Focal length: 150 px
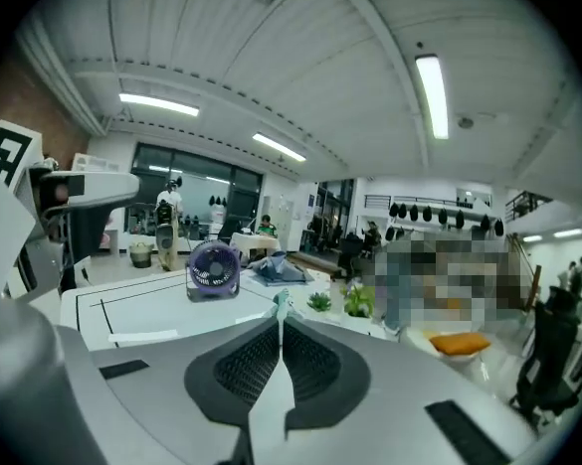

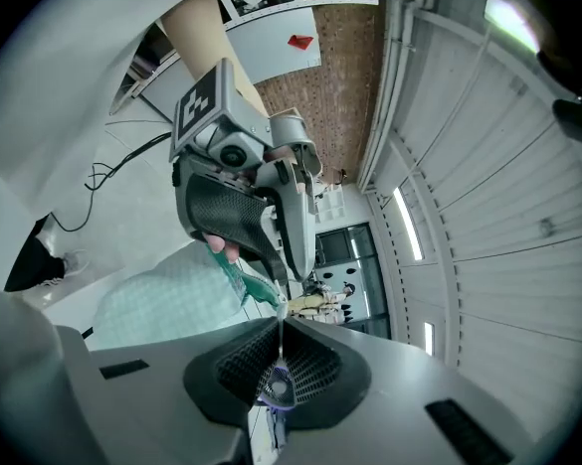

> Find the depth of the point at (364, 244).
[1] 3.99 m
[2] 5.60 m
[1]
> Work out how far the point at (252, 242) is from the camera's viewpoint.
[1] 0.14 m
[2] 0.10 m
[1]
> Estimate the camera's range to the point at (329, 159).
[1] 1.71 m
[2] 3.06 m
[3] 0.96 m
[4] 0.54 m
[2]
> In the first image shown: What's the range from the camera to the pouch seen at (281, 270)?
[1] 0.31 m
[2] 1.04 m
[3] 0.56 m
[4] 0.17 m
[2]
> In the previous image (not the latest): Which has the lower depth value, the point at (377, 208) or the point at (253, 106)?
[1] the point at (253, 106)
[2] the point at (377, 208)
[1]
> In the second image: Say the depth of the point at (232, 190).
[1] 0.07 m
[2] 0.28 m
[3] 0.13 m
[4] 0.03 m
[3]
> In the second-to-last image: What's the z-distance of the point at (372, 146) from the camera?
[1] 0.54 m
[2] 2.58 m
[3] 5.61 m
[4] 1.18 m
[2]
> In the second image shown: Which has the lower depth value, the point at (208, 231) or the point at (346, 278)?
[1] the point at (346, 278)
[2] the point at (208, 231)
[2]
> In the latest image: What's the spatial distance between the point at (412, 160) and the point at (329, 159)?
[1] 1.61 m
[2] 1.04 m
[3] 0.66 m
[1]
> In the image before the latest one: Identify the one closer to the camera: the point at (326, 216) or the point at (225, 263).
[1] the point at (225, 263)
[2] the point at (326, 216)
[1]
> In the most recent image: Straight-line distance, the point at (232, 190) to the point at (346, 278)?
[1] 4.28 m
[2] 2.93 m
[1]
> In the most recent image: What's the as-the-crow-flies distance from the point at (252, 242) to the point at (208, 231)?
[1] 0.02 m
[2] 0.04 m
[2]
